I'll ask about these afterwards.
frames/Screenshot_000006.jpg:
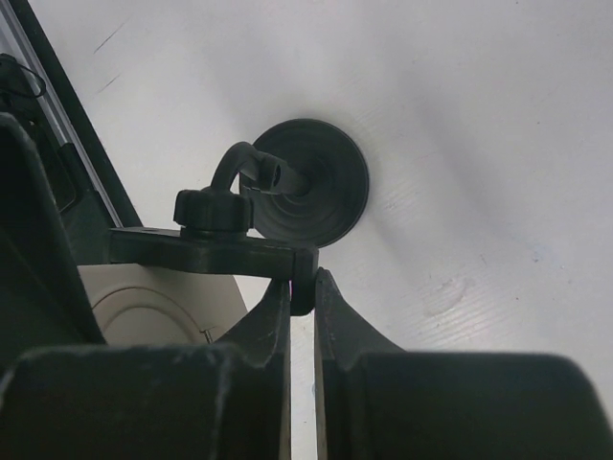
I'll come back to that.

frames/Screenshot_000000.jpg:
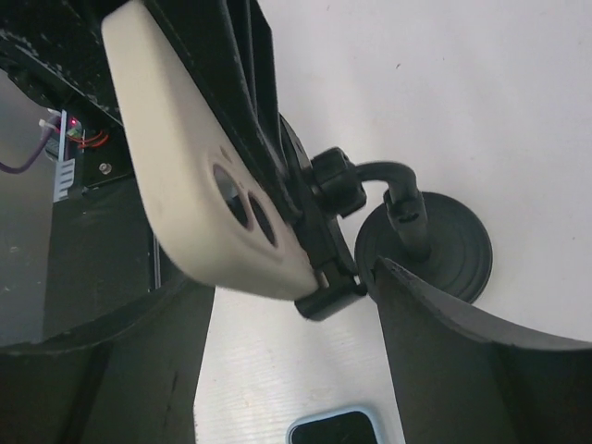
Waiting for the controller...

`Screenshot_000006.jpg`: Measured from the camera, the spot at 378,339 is 8.2 cm away.
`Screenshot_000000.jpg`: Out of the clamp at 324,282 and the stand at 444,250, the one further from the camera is the stand.
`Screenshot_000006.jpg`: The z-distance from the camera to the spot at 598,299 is 27.7 cm.
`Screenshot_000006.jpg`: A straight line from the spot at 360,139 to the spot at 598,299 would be 22.1 cm long.
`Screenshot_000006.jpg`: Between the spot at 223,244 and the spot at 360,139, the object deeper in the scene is the spot at 360,139.
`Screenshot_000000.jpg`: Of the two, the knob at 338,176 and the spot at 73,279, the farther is the spot at 73,279.
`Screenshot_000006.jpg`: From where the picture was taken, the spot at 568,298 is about 28.2 cm away.
